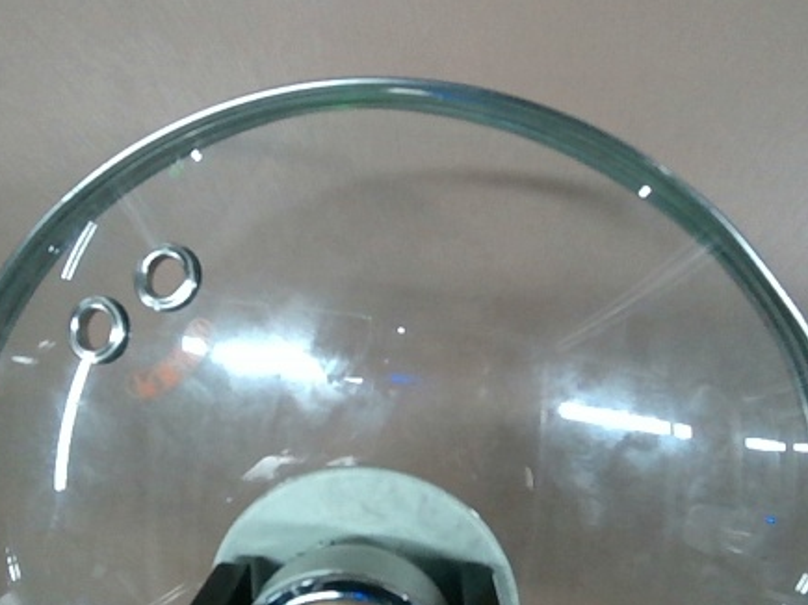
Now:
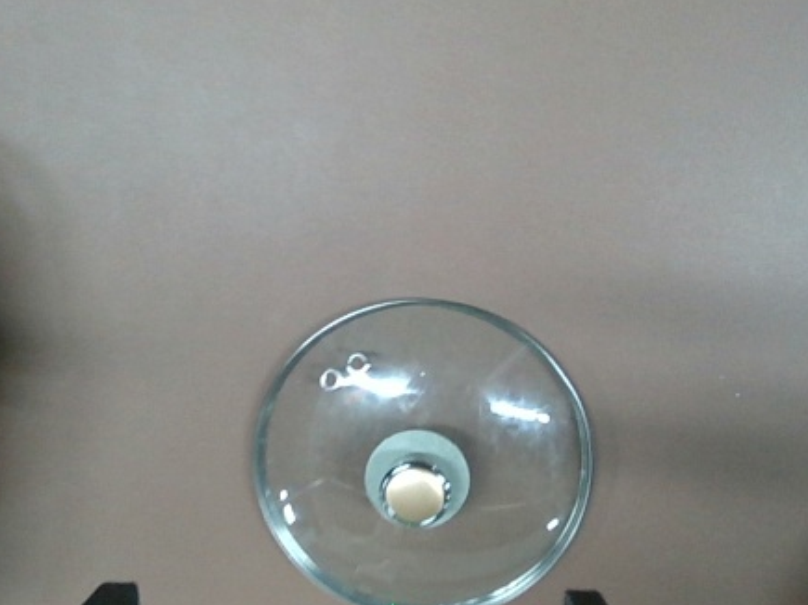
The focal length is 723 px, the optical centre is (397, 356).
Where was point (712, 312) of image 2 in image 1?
out of view
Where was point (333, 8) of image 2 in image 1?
out of view
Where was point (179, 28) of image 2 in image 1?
out of view
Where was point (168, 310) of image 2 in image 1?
hidden
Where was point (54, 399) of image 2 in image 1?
out of view
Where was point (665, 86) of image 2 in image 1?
out of view
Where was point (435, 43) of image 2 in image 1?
out of view
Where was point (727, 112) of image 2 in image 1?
out of view
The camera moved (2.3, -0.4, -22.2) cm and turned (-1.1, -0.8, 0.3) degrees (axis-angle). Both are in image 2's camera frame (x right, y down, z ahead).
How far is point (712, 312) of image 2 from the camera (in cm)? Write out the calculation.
In image 1: out of view, so can't triangulate
Depth by eye ~ 48.6 cm
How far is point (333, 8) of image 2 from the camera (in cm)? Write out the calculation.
In image 1: out of view, so can't triangulate
Depth by eye ~ 46.1 cm
